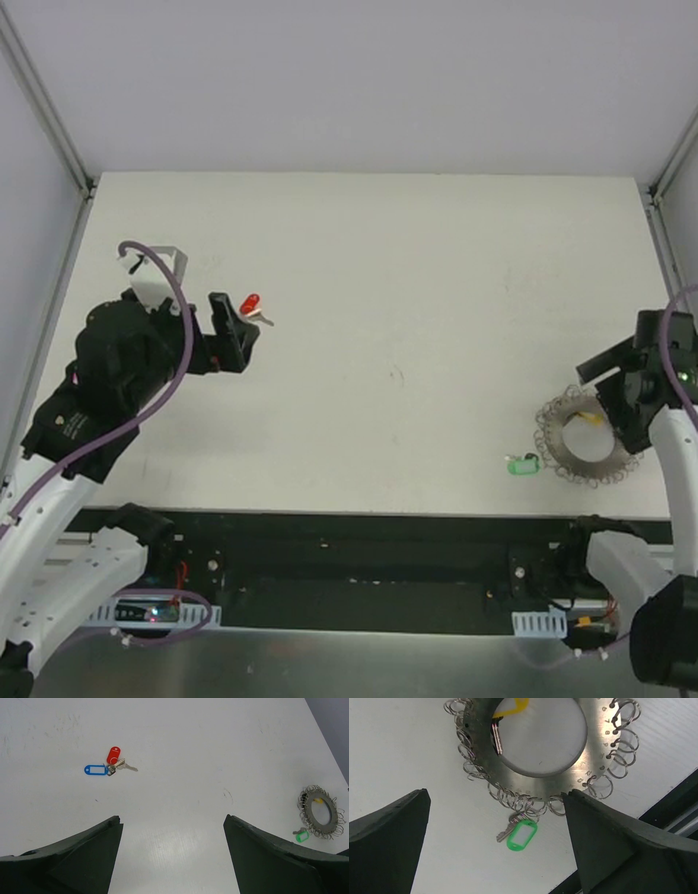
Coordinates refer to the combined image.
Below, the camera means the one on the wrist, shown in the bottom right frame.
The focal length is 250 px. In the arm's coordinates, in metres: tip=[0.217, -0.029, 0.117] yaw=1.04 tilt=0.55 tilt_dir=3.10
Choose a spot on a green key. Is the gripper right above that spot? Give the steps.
Green key: pixel (521, 834)
Spot straight below the gripper: (527, 741)
Gap right in the image ≈ -0.002 m
Gap up in the image ≈ -0.110 m
Image right, in the arm's axes = (cos(yaw), sin(yaw)) = (cos(1.04), sin(1.04)) = (0.506, 0.862)
Image up, in the arm's axes = (-sin(yaw), cos(yaw)) = (-0.862, 0.506)
Move = gap right · image right + gap up · image up = -0.002 · (0.506, 0.862) + (-0.110) · (-0.862, 0.506) = (0.094, -0.057) m
New position = tip + move = (0.217, -0.029) + (0.094, -0.057) = (0.311, -0.086) m
Length of the move = √(0.094² + (-0.057)²) = 0.110 m
Lined up (within 0.02 m)? 0.110 ≥ 0.02, so no
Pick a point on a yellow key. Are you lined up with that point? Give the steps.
Yellow key: pixel (511, 708)
Spot straight below the gripper: (527, 741)
Gap right in the image ≈ -0.015 m
Gap up in the image ≈ 0.030 m
Image right, in the arm's axes = (cos(yaw), sin(yaw)) = (cos(1.04), sin(1.04)) = (0.506, 0.862)
Image up, in the arm's axes = (-sin(yaw), cos(yaw)) = (-0.862, 0.506)
Move = gap right · image right + gap up · image up = -0.015 · (0.506, 0.862) + 0.030 · (-0.862, 0.506) = (-0.033, 0.002) m
New position = tip + move = (0.217, -0.029) + (-0.033, 0.002) = (0.184, -0.027) m
Length of the move = √((-0.033)² + 0.002²) = 0.033 m
Lined up (within 0.02 m)? 0.033 ≥ 0.02, so no
